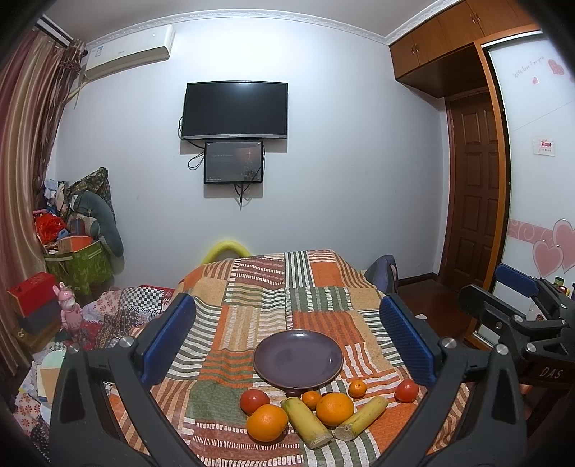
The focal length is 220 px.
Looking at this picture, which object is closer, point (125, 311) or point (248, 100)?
point (125, 311)

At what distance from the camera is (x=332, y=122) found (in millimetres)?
1530

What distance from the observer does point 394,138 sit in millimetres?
1667

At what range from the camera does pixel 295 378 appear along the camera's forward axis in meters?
0.373

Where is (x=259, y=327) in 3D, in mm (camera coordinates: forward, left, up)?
(554, 78, -259)

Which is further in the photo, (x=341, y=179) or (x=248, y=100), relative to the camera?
(x=341, y=179)

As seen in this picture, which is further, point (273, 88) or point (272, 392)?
point (273, 88)

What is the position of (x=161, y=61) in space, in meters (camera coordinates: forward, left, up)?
(1.128, 1.001, 1.342)

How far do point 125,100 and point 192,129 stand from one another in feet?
2.377

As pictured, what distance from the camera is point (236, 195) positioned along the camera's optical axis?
1.500 m

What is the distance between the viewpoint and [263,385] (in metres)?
0.350

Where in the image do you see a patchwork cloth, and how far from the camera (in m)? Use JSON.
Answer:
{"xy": [273, 287], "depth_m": 0.749}

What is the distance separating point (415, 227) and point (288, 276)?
65.17 inches

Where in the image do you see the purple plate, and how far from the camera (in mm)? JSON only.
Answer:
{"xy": [297, 359], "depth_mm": 430}

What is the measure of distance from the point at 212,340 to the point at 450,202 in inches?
92.95

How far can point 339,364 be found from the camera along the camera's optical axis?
0.394m

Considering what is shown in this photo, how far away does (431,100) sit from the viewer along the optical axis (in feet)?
5.501

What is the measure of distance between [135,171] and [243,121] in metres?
0.871

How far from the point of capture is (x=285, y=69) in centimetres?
136.7
